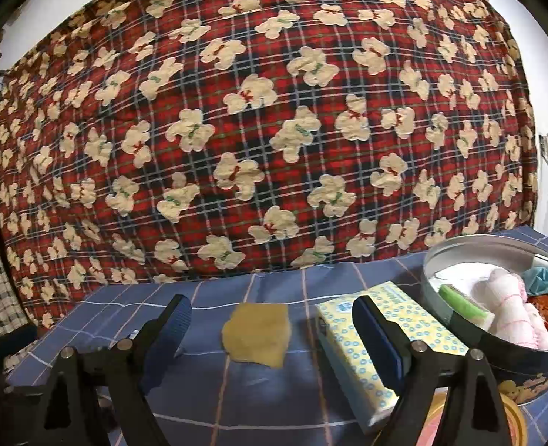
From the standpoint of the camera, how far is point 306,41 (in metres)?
0.270

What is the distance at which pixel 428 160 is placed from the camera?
33.9 cm

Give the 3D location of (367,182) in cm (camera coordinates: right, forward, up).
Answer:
(15.1, 34.3, 6.7)

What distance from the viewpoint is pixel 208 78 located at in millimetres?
282

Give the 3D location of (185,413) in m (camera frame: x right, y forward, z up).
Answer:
(-0.077, 0.136, -0.165)

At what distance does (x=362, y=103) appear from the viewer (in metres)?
0.303

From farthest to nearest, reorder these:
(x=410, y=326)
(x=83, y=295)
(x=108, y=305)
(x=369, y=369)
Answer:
(x=83, y=295)
(x=108, y=305)
(x=410, y=326)
(x=369, y=369)

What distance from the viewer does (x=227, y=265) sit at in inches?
15.05

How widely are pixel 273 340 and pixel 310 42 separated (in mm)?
404

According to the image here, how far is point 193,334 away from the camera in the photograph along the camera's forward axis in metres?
0.249

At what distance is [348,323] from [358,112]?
0.978 ft

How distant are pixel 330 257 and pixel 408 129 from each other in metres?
0.268

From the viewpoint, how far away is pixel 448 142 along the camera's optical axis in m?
0.331

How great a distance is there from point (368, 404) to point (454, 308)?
0.123 meters

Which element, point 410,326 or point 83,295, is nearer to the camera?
point 410,326

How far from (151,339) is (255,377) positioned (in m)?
0.150

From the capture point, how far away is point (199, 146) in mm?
309

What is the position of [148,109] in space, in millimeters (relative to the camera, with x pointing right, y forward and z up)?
(-199, 291, 185)

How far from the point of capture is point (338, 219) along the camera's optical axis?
360mm

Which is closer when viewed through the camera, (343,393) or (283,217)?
(343,393)

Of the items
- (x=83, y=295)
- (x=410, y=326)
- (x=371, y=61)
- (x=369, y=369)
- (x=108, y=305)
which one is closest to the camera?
(x=369, y=369)

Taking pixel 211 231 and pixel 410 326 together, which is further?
pixel 211 231

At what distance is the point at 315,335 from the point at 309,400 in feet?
0.286
